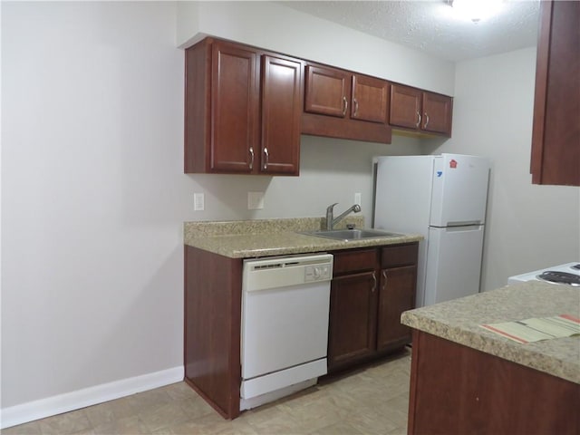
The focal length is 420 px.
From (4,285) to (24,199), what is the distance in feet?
1.45

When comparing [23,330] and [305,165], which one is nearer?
[23,330]

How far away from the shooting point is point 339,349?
2740 mm

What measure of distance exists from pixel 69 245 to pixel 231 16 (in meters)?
1.55

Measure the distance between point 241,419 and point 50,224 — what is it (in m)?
1.46

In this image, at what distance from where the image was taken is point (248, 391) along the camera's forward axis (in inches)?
90.7

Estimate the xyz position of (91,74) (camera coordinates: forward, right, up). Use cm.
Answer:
(231, -108, 78)

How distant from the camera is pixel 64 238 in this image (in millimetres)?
2289

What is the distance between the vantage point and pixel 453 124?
3.84 m

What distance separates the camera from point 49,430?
2.16m

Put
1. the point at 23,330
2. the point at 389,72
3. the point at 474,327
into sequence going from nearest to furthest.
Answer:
the point at 474,327 < the point at 23,330 < the point at 389,72

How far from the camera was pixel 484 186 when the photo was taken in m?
3.51

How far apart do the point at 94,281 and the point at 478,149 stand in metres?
3.18

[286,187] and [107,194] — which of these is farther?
[286,187]

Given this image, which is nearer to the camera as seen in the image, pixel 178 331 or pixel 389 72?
pixel 178 331

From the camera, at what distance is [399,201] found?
346 centimetres

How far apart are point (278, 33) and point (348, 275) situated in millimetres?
1579

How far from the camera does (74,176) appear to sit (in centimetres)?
229

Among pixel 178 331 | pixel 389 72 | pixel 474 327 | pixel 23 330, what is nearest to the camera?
pixel 474 327

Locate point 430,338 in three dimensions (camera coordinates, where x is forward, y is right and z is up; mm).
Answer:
(1177, 390, -335)

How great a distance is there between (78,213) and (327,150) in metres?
1.88

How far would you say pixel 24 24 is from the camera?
2.09 meters

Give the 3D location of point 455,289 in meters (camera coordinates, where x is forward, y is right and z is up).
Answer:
(3.40, 1.32, -0.58)
